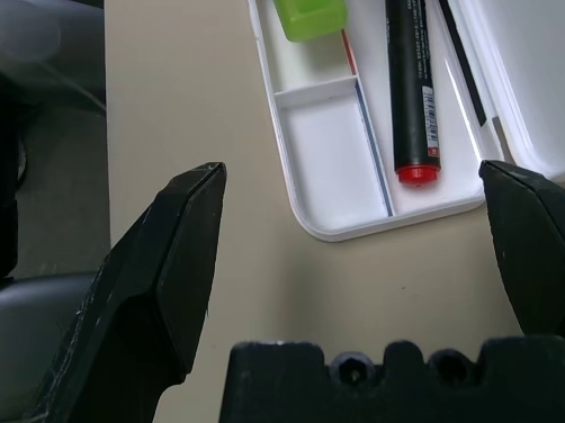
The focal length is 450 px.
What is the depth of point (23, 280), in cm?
31.7
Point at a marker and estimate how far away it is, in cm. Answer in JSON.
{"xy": [418, 164], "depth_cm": 17.2}
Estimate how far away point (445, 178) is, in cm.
17.8
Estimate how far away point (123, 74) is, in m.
0.202
